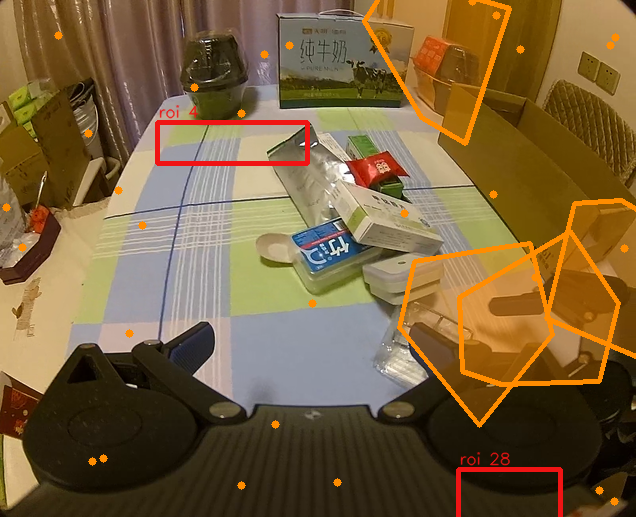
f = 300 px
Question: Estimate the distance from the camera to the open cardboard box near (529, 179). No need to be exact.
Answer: Its depth is about 314 mm.

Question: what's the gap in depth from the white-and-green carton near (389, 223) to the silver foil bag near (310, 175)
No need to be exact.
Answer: Approximately 77 mm.

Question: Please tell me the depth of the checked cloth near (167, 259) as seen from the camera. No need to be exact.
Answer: It's about 315 mm away.

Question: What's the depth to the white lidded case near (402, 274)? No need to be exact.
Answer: Roughly 244 mm.

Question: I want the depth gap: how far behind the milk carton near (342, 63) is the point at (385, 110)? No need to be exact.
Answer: The point at (385, 110) is farther by 89 mm.

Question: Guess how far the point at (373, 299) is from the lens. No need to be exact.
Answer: 295 mm.

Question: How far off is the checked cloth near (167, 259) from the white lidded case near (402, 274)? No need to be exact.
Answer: Just about 251 mm.

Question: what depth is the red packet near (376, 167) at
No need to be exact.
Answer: 319 mm or so.

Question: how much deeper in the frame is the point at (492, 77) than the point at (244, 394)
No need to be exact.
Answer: Something like 472 mm.

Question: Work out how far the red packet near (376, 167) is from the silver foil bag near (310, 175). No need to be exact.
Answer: Just about 77 mm.

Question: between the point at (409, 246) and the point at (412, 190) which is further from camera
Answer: the point at (412, 190)

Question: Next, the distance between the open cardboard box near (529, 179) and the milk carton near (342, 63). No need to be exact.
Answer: Straight line: 404 mm.

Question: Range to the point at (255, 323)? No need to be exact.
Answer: Around 274 mm.

